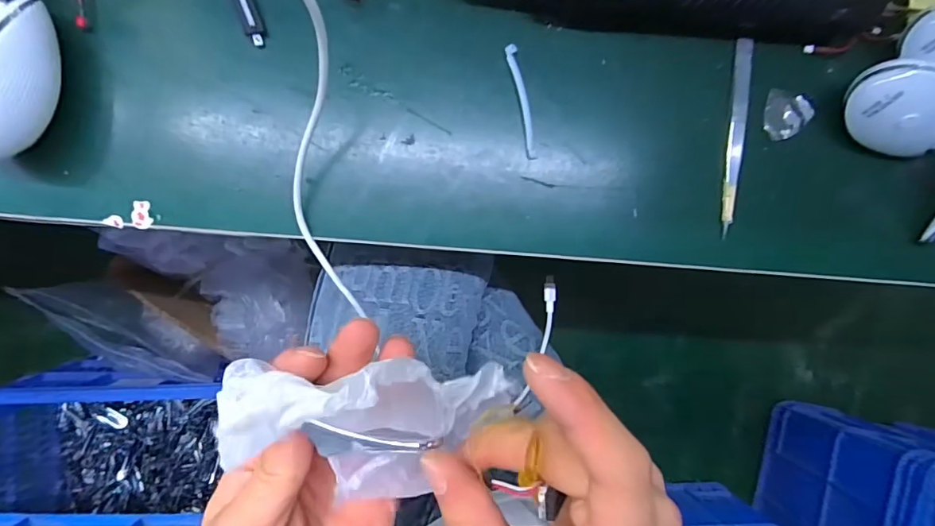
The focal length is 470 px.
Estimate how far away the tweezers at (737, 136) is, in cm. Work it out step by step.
Opposite edges: (744, 38), (725, 235)
True span across the line of sight ≈ 12.3 cm
Span in the image = √((744 - 725)² + (235 - 38)²) = 198 px
Distance = focal length · true span / span in the image = 470 · 12.3 / 198 = 29.2 cm
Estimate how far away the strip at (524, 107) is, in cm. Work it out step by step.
Opposite edges: (509, 44), (534, 159)
True span across the line of sight ≈ 7.0 cm
Span in the image = √((534 - 509)² + (159 - 44)²) = 118 px
Distance = focal length · true span / span in the image = 470 · 7.0 / 118 = 27.9 cm
